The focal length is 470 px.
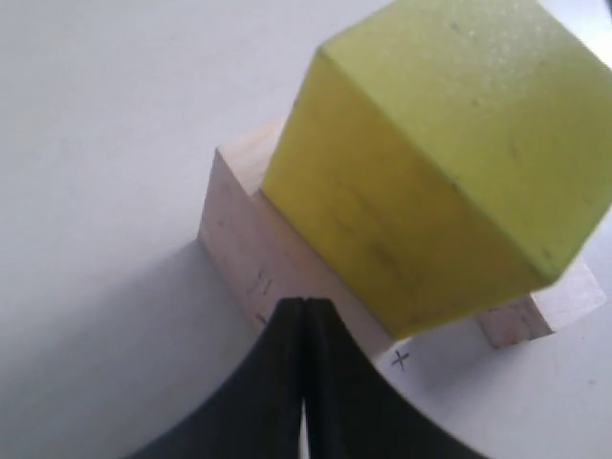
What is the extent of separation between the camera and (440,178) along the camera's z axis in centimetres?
8.4

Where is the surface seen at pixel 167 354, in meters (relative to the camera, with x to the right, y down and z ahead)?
(-0.054, 0.058, 0.187)

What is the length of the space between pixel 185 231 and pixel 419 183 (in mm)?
142

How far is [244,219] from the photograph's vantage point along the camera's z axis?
0.498ft

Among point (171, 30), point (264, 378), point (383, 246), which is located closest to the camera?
point (264, 378)

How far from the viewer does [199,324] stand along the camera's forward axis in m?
0.195

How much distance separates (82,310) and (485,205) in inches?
6.34

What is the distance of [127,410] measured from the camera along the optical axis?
0.175 metres

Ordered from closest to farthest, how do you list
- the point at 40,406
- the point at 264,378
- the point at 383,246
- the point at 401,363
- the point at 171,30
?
the point at 264,378
the point at 383,246
the point at 40,406
the point at 401,363
the point at 171,30

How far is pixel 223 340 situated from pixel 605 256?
22.5cm

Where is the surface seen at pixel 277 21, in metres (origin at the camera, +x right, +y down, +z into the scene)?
(-0.016, -0.110, 0.279)

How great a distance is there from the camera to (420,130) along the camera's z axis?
0.085 m

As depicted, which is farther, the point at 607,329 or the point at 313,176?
the point at 607,329

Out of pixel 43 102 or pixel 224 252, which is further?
pixel 43 102

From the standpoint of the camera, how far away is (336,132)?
0.099m

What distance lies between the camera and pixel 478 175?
8.4 cm

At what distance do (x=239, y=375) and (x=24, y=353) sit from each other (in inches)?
5.20

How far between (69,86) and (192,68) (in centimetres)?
6.0

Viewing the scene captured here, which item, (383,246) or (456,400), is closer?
(383,246)

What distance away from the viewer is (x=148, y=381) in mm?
181

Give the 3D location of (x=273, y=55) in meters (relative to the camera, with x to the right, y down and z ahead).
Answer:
(-0.017, -0.086, 0.267)

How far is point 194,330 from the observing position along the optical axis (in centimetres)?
19.3
